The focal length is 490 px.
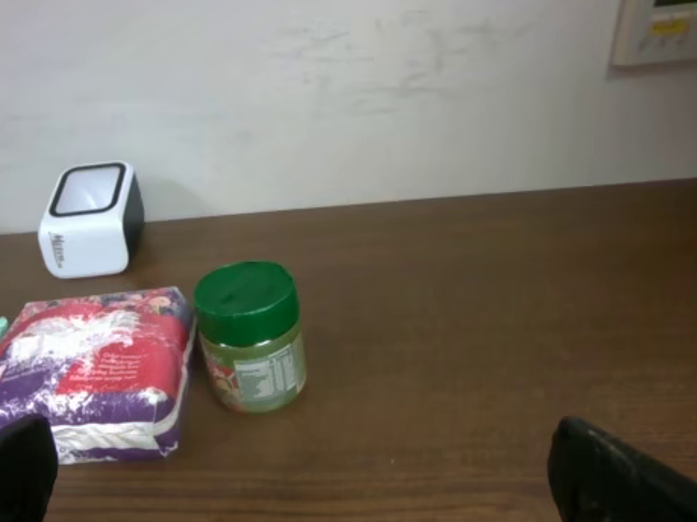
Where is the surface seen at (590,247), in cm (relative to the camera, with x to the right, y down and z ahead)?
(23.5, -1.3, 50.8)

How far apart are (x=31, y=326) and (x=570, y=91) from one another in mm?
593

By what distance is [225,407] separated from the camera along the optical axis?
1.098ft

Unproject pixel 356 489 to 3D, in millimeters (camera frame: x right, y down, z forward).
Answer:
(4, 129, 278)

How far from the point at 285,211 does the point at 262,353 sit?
35.0cm

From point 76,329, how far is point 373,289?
0.251 metres

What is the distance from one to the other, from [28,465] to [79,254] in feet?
1.520

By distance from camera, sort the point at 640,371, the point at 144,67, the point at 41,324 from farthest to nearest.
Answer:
the point at 144,67 > the point at 640,371 > the point at 41,324

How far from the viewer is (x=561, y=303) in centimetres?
42.8

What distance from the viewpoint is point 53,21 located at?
1.637ft

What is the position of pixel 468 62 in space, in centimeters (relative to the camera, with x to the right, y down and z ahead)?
(13.2, -22.1, 56.2)

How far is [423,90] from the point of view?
572 millimetres

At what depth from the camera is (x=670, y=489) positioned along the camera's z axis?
0.070 meters

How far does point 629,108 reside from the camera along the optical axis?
60.3 centimetres

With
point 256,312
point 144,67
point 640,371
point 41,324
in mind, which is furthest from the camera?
point 144,67

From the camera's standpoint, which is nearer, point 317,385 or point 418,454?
point 418,454

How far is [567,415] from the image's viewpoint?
1.059 feet

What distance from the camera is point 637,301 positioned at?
1.398ft

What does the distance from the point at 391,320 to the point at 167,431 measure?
20.2cm

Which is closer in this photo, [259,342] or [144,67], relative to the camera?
[259,342]

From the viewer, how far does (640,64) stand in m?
0.577

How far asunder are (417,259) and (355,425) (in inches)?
8.84

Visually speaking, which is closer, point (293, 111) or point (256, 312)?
point (256, 312)
